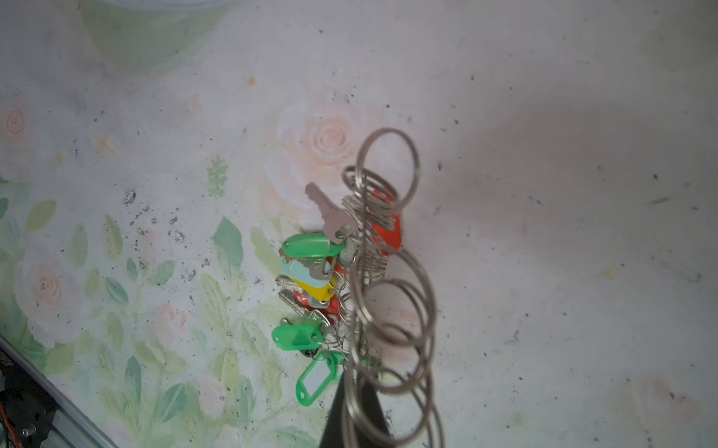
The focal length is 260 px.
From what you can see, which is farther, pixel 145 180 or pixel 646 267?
pixel 145 180

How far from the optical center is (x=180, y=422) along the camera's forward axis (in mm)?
250

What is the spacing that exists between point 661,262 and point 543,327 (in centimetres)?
7.8

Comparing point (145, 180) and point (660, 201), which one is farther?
point (145, 180)

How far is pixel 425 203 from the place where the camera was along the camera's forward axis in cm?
19.6

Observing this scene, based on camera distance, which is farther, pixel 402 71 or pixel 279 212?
pixel 279 212

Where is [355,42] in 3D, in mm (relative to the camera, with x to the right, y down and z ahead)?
(-3, -131, 206)

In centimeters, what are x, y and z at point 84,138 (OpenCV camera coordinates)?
(-28.6, -8.3, 26.9)

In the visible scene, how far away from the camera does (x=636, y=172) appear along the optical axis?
168mm

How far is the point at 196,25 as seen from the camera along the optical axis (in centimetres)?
23.7

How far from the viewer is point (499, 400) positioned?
18.6 cm

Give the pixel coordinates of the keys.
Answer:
(309, 279)

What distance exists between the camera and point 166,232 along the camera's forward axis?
249 mm

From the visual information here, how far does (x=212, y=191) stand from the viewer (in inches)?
9.31

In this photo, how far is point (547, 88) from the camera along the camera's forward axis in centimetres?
17.8

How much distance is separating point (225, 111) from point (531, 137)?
245 millimetres

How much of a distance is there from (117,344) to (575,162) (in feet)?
1.448

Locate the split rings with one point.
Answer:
(392, 311)

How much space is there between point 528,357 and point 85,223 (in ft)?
1.420
